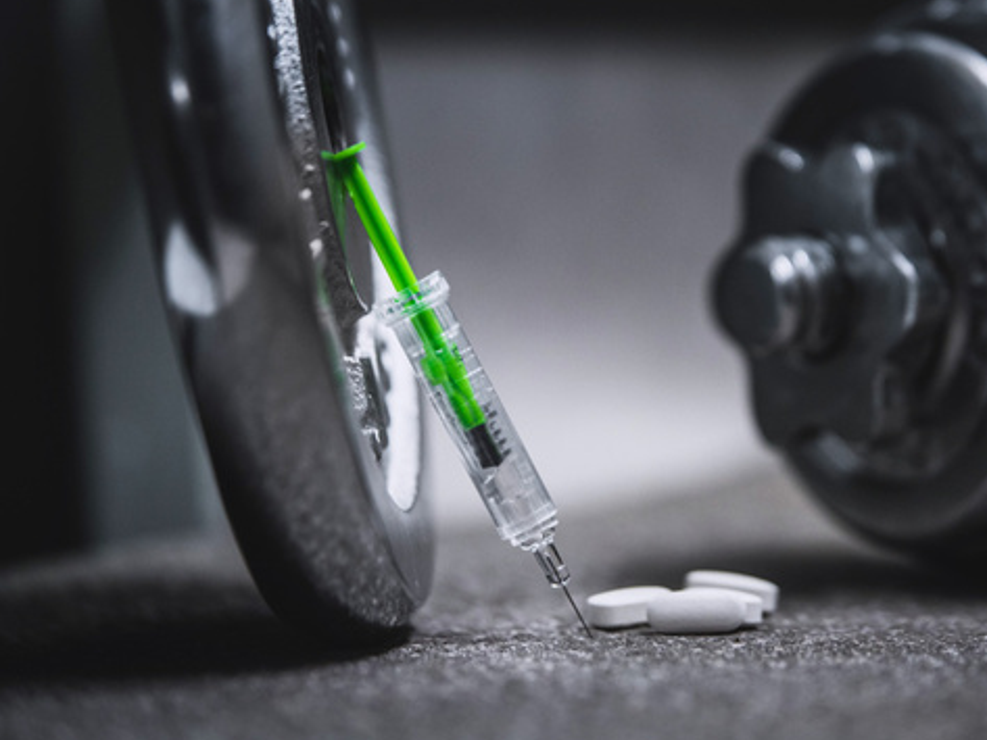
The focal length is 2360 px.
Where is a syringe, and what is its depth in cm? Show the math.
Position in the image: (460, 390)
Edges: (339, 153), (589, 632)
Span in the image = sqrt((589 - 339)^2 + (632 - 153)^2) = 540 px
Physical span: about 10.2 cm
Depth = focal length * physical span / span in the image = 2360 * 10.2 / 540 = 44.6 cm
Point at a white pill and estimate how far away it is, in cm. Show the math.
Position in the image: (697, 611)
Edges: (647, 613), (745, 609)
Span in the image = sqrt((745 - 647)^2 + (613 - 609)^2) = 98 px
Physical span: about 1.9 cm
Depth = focal length * physical span / span in the image = 2360 * 1.9 / 98 = 45.8 cm
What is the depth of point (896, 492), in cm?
51.7
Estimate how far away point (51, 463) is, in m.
0.584
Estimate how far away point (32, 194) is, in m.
0.583
